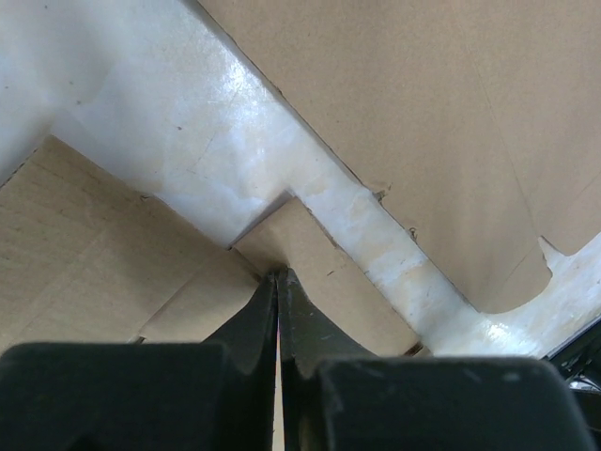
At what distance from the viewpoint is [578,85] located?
19.5 cm

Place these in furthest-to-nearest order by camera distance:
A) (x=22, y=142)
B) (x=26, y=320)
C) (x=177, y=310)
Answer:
1. (x=177, y=310)
2. (x=26, y=320)
3. (x=22, y=142)

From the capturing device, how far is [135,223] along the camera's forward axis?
112 millimetres

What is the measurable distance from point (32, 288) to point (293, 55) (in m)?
0.095

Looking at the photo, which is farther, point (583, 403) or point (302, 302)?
point (583, 403)

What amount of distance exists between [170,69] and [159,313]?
7.8 cm

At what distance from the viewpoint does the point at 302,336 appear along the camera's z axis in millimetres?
86

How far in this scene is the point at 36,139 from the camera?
8.9 cm

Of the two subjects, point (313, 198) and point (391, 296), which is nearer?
point (313, 198)

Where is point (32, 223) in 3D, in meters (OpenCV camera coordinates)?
(-0.067, -0.001, 0.097)

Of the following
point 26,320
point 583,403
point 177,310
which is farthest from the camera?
point 583,403

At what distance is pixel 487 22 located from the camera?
0.143 m

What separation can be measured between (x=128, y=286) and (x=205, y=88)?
0.207ft

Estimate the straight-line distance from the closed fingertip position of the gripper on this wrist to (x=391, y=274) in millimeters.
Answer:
69

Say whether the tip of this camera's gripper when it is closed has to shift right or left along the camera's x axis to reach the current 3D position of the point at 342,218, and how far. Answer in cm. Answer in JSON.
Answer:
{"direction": "right", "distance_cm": 2.4}

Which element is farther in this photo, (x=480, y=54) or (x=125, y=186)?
(x=480, y=54)

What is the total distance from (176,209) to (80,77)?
1.70 inches

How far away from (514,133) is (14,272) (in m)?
0.198

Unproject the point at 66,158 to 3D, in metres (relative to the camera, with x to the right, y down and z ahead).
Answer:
(-0.056, -0.016, 0.094)

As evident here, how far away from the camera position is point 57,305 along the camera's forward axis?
0.112 m

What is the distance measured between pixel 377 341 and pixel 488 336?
0.139 metres

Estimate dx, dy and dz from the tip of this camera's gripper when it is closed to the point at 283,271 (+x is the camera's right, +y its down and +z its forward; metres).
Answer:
(0.001, -0.003, -0.003)

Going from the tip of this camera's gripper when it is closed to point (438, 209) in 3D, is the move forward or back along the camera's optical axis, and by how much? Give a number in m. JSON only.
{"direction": "forward", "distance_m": 0.036}

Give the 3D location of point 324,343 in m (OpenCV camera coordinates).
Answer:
(0.005, 0.024, 0.084)

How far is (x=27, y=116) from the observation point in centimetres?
8.6

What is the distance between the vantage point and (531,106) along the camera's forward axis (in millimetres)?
184

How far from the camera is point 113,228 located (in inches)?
4.31
